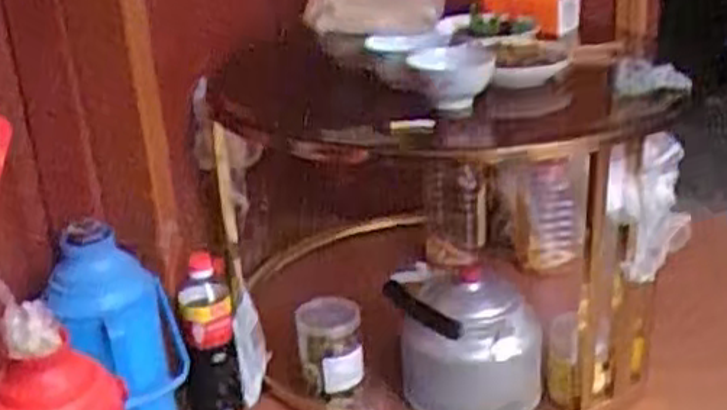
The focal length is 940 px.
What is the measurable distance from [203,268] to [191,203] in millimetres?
198

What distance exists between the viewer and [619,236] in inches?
47.82

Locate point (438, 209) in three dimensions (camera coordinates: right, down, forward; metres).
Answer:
(0.137, 0.008, 1.714)

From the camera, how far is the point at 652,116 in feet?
3.899

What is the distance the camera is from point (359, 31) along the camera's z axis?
130.2 centimetres

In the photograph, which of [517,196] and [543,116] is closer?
[543,116]

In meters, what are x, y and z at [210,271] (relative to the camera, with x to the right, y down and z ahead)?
(-0.210, 0.092, 1.284)

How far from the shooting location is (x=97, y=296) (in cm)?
114.1

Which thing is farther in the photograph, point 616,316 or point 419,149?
point 419,149

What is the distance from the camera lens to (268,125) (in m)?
1.150

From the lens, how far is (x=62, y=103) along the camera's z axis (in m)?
1.204

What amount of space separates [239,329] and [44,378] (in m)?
0.395

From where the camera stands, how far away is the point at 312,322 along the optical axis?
138.0cm

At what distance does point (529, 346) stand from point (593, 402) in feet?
0.422

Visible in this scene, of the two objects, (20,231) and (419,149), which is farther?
(419,149)

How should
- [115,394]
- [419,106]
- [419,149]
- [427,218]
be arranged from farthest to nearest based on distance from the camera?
1. [427,218]
2. [419,149]
3. [419,106]
4. [115,394]

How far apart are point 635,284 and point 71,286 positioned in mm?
730

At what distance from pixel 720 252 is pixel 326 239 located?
2.266 feet

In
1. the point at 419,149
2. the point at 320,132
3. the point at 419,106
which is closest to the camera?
the point at 320,132

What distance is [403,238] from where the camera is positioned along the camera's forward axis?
5.909 ft

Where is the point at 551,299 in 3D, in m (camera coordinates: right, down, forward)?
(0.276, 0.138, 1.377)

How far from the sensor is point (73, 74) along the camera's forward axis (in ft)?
3.889

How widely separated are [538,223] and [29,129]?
87.0 centimetres
